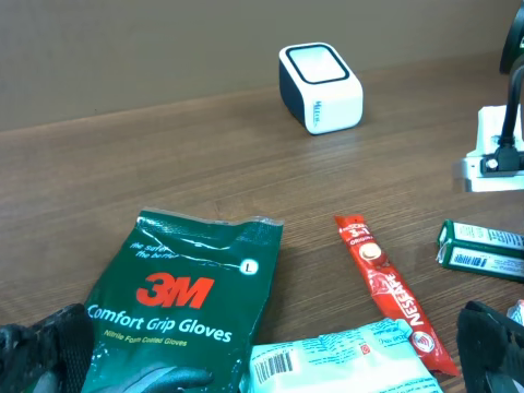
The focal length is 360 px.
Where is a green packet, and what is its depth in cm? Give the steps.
Position in the image: (175, 304)
Opposite edges: (88, 299), (262, 311)
Span in pixels = sqrt((262 - 88)^2 + (311 - 299)^2) = 174 px
Actual span: about 13.2 cm
Depth = focal length * actual span / span in pixels = 360 * 13.2 / 174 = 27.3 cm
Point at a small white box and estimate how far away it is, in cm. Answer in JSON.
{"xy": [321, 88], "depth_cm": 46.1}
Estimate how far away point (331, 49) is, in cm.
51.1
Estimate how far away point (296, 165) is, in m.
0.431
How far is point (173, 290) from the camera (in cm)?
26.4
